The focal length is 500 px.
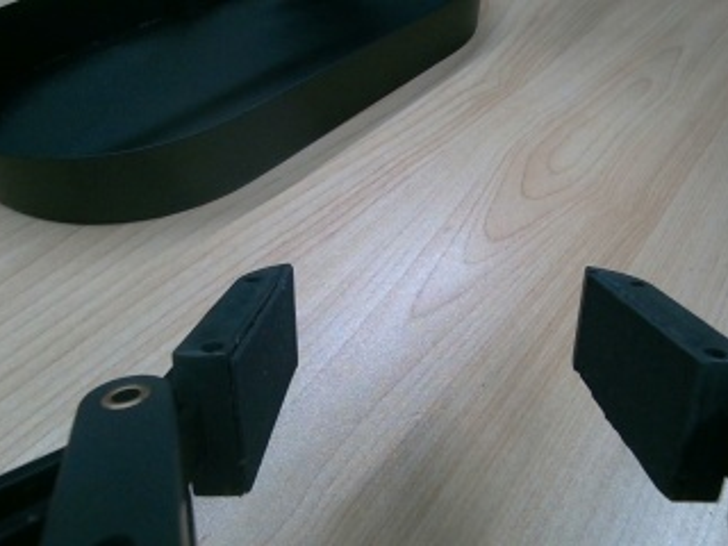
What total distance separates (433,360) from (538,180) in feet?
0.32

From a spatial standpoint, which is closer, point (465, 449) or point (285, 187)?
point (465, 449)

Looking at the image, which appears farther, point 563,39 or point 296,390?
point 563,39

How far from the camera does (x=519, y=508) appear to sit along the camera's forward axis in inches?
4.82

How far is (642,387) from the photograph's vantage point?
7.6 cm

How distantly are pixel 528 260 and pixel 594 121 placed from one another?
0.328 feet

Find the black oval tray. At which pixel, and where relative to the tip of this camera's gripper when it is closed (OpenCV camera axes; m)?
[135,189], offset (-0.097, -0.037, 0.068)

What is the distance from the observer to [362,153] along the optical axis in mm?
216

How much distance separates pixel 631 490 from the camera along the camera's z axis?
0.12 m

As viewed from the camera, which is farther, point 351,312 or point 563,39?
point 563,39

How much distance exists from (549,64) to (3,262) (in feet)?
0.87

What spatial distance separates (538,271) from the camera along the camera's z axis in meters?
0.17

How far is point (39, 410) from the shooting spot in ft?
0.47

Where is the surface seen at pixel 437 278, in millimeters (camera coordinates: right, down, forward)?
(26, 2, 170)

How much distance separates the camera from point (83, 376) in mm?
150

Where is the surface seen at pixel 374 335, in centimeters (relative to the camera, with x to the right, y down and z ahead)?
(0.3, 2.0, 15.7)

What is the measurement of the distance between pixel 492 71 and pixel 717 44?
0.462ft

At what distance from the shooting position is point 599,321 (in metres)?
0.09
